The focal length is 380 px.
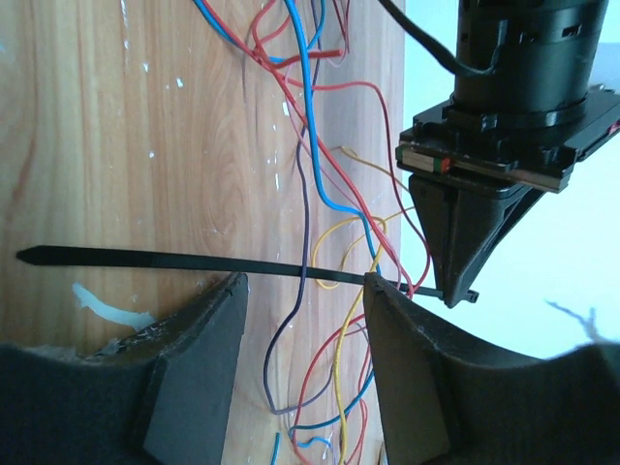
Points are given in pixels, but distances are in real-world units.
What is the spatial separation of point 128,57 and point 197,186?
0.045m

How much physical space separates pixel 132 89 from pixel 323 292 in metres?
0.193

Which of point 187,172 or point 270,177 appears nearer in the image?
point 187,172

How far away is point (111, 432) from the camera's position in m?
0.051

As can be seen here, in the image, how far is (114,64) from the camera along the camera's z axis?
98 mm

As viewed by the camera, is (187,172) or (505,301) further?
(505,301)

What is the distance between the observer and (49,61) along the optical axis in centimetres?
8.2

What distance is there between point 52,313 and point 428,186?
16.5 cm

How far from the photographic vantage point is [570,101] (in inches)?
6.47

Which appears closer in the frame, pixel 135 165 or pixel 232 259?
pixel 135 165

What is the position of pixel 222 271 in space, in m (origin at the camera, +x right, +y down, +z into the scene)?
(-0.033, 0.016, 0.148)

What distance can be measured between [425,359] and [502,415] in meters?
0.025

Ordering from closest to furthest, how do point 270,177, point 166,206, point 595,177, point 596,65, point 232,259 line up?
1. point 166,206
2. point 232,259
3. point 270,177
4. point 596,65
5. point 595,177

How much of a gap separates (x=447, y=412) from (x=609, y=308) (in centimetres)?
69.2

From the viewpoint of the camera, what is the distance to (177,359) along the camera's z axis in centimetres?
7.2

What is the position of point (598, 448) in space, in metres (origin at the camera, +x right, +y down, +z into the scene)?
(0.025, 0.019, 0.032)

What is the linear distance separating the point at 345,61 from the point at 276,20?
0.417ft

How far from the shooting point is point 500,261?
0.626m

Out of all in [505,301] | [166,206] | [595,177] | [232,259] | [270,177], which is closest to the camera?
[166,206]

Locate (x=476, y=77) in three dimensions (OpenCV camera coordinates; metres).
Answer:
(0.076, -0.069, 0.168)

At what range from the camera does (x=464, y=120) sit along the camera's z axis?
0.574 feet

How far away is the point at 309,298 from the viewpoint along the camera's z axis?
0.242 meters

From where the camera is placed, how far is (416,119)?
197 mm
